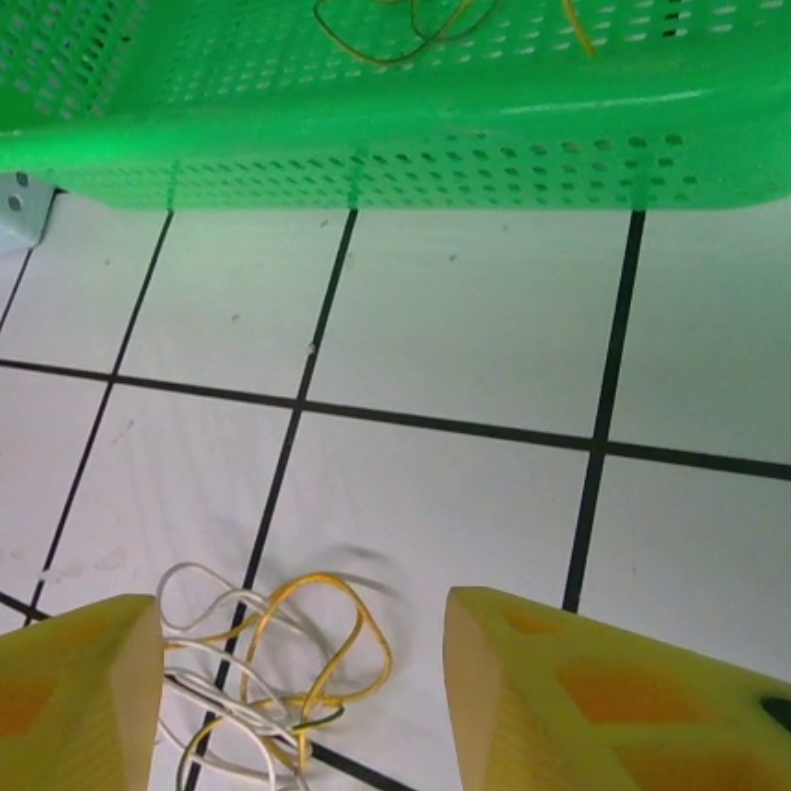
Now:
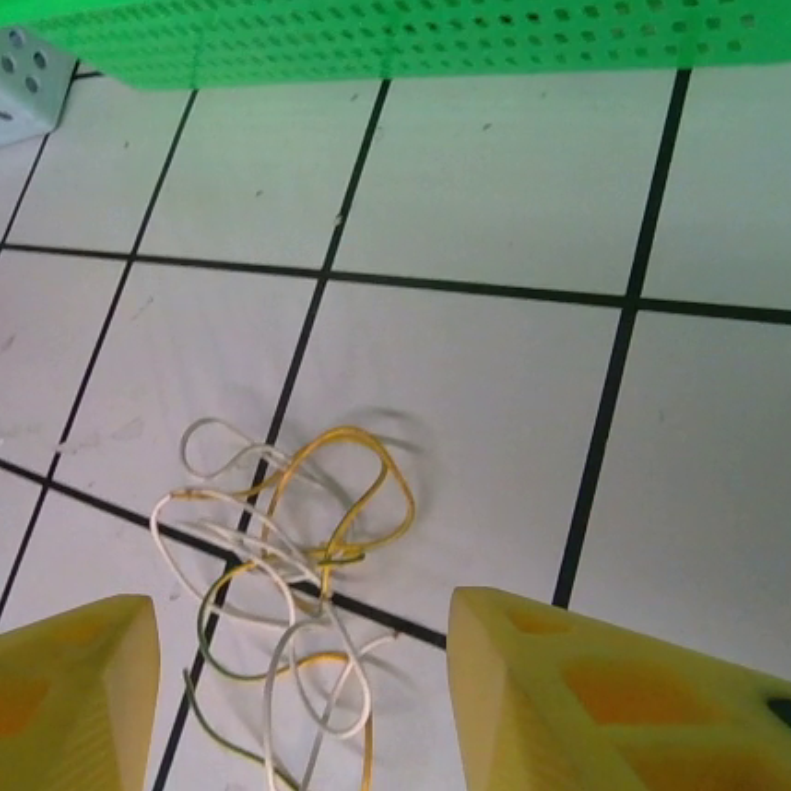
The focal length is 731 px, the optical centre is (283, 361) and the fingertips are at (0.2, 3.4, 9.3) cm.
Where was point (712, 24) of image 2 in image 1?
[658, 182]
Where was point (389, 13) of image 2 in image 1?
[347, 166]
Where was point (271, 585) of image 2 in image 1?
[251, 736]
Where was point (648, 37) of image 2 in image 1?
[598, 189]
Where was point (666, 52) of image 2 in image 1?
[617, 200]
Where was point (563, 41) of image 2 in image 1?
[517, 190]
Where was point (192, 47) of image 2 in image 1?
[165, 183]
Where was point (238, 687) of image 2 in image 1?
out of view
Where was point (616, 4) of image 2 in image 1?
[563, 166]
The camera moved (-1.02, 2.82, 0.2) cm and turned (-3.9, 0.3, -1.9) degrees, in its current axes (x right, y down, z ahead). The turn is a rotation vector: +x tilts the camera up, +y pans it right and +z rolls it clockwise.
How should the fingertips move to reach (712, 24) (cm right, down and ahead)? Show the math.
In image 1: (658, 182)
Lens distortion: small
Corrected for the turn = (658, 182) rotated by (3.9, -0.3, 1.9) degrees = (667, 142)
Shift in y = 142 - 24 = 118 px
Pixels from centre = 142 - 361 = -219 px
Depth = (focal length * move down - pixels from centre * move ahead) / shift = (731 * 2.82 - (-219) * 0.2) / 118 = (2061.42 - (-43.8)) / 118 = 2105.22 / 118 = 17.8 cm
Right of the camera: about 10.6 cm
Down from the camera: about -8.3 cm
Offset = (right, down, depth) - fingertips = (10.6, -8.3, 17.8) - (0.2, 3.4, 9.3) = (10.4, -11.7, 8.5) cm
Is that point where the fingertips would close? no
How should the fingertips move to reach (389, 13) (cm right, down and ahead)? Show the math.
In image 1: (347, 166)
Lens distortion: small
Corrected for the turn = (347, 166) rotated by (3.9, -0.3, 1.9) degrees = (352, 114)
Shift in y = 114 - 13 = 101 px
Pixels from centre = 114 - 361 = -247 px
Depth = (focal length * move down - pixels from centre * move ahead) / shift = (731 * 2.82 - (-247) * 0.2) / 101 = (2061.42 - (-49.4)) / 101 = 2110.82 / 101 = 20.9 cm
Right of the camera = (x - centre x) * depth / focal length = (389 - 283) * 20.9 / 731 = 3.0 cm
Down from the camera = (y - centre y) * depth / focal length = (13 - 361) * 20.9 / 731 = -9.9 cm
Offset = (right, down, depth) - fingertips = (3.0, -9.9, 20.9) - (0.2, 3.4, 9.3) = (2.8, -13.3, 11.6) cm
Is that point where the fingertips would close? no
